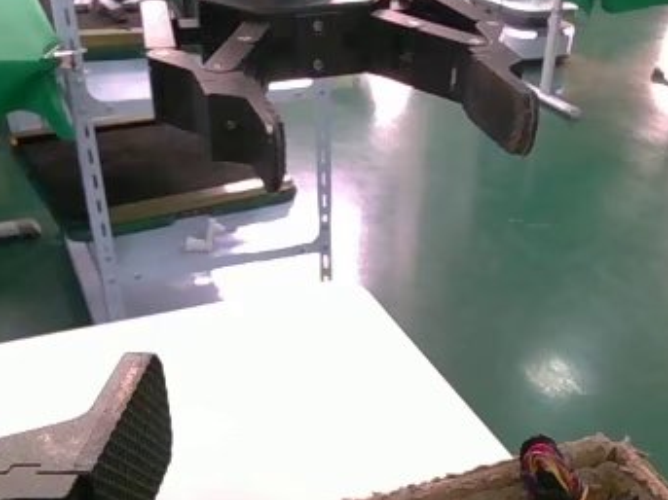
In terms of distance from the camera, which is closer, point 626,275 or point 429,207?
point 626,275

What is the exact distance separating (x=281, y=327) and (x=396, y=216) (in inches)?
75.86

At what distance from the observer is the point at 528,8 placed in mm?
4312

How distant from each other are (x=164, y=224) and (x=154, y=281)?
18.6 cm

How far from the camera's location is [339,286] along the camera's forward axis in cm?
120.5

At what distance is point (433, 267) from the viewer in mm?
2689

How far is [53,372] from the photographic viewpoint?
1.006 meters

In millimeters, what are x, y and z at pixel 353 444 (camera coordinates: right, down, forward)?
(22, 215, 920)

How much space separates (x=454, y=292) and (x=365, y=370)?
156.3 cm

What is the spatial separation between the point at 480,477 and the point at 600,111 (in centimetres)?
382.8

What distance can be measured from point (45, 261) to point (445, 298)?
117.1cm

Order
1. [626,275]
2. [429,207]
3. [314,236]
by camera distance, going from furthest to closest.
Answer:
[429,207] → [626,275] → [314,236]

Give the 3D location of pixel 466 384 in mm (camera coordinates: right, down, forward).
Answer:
(344, 349, 2159)

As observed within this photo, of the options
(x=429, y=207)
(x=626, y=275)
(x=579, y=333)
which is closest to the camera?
(x=579, y=333)

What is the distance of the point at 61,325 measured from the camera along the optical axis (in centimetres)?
225.0

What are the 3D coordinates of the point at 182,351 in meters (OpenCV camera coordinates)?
(-0.185, 0.126, 1.053)

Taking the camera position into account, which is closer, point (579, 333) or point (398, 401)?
point (398, 401)

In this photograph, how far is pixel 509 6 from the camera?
4.401 m

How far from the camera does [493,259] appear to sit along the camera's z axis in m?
2.748

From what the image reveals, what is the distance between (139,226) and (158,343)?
0.858 meters

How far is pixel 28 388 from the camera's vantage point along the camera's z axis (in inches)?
38.61

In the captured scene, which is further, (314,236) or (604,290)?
(604,290)

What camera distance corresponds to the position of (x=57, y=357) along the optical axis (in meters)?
1.031
